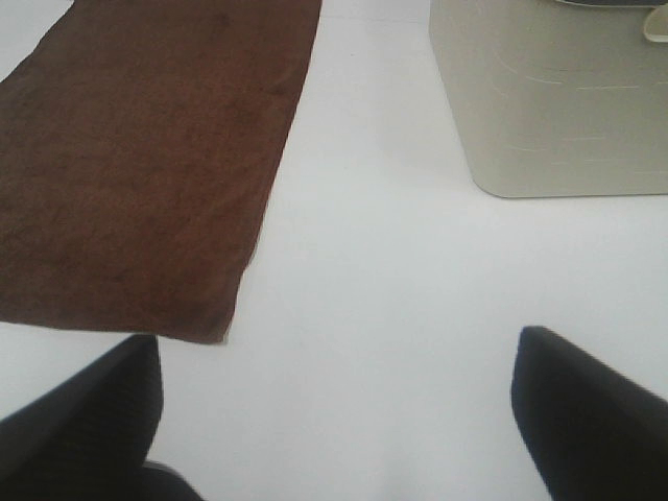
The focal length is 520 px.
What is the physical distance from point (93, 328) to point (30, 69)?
0.345 meters

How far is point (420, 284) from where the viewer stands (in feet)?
1.355

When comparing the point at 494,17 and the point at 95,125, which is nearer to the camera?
the point at 494,17

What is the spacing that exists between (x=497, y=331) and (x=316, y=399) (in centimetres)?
14.2

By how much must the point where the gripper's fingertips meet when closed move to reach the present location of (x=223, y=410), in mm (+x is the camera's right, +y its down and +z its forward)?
(-74, 88, 231)

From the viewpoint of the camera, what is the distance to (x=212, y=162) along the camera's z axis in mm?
491

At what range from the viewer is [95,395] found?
0.090 meters

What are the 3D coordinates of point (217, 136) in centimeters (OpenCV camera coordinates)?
(-11.4, -9.4, 51.3)

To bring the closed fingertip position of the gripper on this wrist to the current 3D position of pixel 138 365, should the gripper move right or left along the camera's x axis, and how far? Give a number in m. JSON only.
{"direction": "left", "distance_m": 0.039}

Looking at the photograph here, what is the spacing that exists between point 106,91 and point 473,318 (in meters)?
0.434

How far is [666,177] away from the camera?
0.445 metres

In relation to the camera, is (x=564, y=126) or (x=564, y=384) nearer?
(x=564, y=384)

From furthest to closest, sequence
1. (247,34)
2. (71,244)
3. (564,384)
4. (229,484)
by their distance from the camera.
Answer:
(247,34) > (71,244) > (229,484) > (564,384)

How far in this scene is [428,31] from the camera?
630mm

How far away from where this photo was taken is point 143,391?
0.353ft

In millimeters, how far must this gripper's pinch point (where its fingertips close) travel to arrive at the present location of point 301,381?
255

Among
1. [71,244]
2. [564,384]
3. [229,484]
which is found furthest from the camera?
[71,244]

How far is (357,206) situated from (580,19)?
0.726 feet

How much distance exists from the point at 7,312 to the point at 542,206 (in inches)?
17.37

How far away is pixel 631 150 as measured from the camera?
1.360 ft

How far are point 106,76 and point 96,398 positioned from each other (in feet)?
1.822

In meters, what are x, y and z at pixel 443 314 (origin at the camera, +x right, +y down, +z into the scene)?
(0.083, 0.062, 0.397)

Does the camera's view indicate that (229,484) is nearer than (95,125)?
Yes

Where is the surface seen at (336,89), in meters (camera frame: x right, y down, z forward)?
(0.002, -0.155, 0.566)

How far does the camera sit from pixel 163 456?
13.11 inches

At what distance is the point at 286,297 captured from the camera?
15.94 inches

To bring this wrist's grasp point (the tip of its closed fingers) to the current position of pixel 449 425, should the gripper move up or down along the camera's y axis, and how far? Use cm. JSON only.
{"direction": "down", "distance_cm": 9.6}
